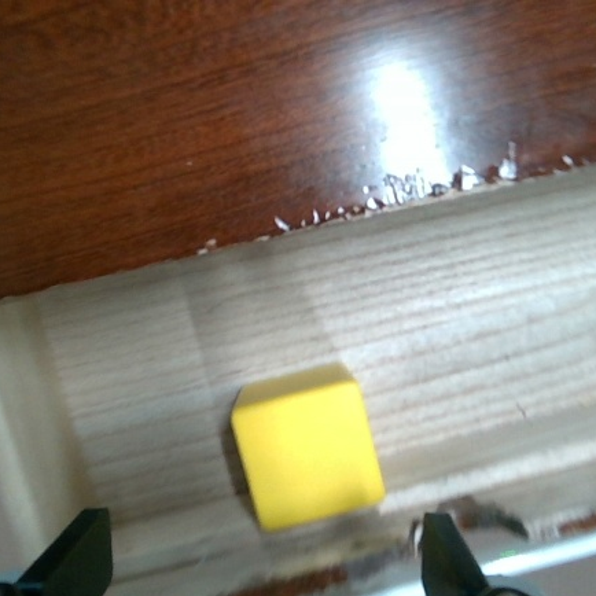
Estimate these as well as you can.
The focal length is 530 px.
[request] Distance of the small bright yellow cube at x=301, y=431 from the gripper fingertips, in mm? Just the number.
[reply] 41
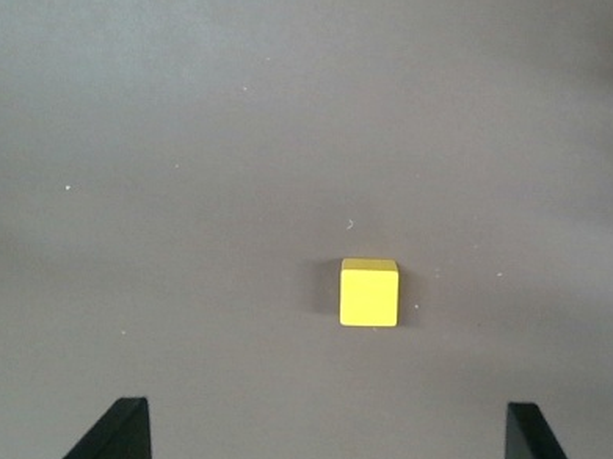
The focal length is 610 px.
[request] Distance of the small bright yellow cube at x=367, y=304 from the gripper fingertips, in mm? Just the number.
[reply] 367
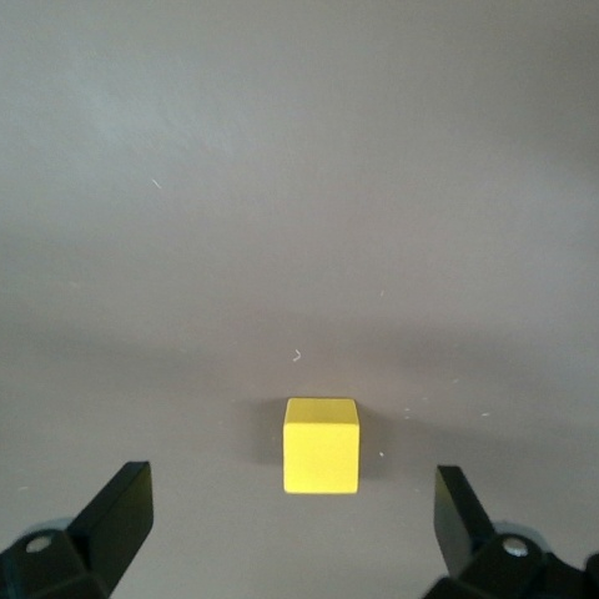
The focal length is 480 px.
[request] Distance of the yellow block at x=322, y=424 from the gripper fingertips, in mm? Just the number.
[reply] 159
